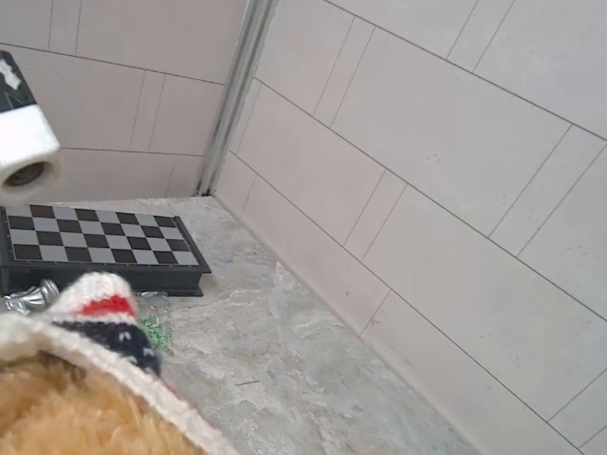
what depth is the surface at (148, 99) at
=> 751 mm
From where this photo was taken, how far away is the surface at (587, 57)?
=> 567 mm
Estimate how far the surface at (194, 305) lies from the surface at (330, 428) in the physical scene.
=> 219 mm
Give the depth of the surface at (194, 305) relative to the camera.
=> 579 mm
